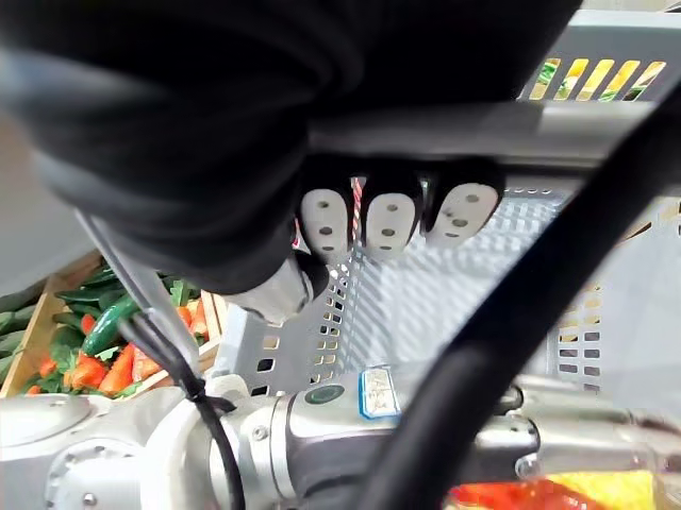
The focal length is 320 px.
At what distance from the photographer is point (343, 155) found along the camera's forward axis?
0.079m

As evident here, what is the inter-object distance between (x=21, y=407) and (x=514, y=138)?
0.233 meters

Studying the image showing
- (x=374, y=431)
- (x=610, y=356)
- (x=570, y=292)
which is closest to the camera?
(x=570, y=292)

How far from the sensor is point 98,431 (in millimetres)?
144

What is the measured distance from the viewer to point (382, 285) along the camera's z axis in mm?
385

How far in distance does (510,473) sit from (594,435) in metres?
0.039

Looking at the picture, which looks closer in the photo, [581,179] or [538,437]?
[581,179]

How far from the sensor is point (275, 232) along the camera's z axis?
7.4 centimetres

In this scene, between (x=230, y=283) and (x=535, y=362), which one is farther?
(x=535, y=362)

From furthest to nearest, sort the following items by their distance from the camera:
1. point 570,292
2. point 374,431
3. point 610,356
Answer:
point 610,356 > point 374,431 > point 570,292

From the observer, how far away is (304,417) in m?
0.140

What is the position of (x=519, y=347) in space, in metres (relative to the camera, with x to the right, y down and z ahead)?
(0.036, 0.015, 0.061)

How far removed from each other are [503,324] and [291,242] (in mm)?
53

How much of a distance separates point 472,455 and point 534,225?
0.311 meters

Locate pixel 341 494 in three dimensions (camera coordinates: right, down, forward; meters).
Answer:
(0.004, 0.088, 0.124)

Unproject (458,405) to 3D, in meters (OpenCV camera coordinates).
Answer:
(0.025, 0.027, 0.064)

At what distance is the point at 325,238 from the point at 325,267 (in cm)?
2.0

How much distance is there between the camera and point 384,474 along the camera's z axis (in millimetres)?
70

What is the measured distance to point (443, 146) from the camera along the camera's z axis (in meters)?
0.073

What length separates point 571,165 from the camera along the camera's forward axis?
2.82 inches

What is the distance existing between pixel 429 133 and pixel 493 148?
0.014 meters

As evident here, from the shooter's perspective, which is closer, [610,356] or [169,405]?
[169,405]

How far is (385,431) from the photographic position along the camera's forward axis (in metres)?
0.126
